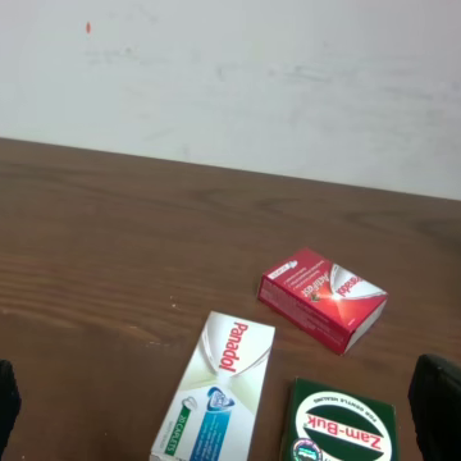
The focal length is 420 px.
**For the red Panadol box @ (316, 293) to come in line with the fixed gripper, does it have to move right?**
nope

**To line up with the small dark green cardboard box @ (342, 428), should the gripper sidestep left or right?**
right

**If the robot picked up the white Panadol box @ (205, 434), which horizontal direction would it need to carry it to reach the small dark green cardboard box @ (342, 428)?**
right

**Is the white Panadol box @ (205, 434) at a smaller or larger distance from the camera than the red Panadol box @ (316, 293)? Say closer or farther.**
closer

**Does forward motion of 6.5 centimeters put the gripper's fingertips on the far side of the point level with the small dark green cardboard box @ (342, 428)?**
nope

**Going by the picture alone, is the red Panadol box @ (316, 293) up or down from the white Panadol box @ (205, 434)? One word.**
up

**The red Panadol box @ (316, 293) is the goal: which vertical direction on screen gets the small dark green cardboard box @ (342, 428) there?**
up

